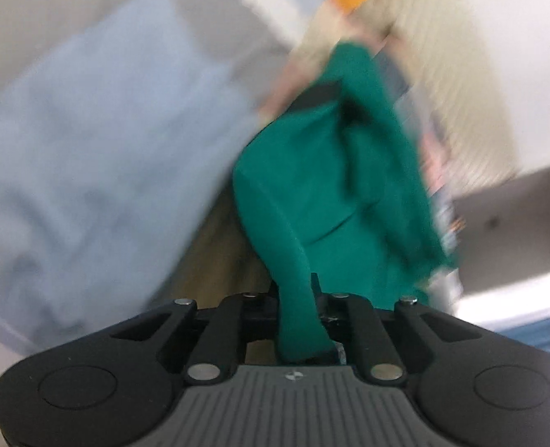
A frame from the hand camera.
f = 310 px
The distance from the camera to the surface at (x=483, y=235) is 171.1 centimetres.
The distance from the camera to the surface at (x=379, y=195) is 39.8 centimetres.
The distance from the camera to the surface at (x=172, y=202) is 18.7 centimetres.
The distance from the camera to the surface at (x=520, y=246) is 147.0 centimetres.
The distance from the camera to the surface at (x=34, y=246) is 11.2 centimetres.
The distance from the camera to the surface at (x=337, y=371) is 6.3 centimetres.
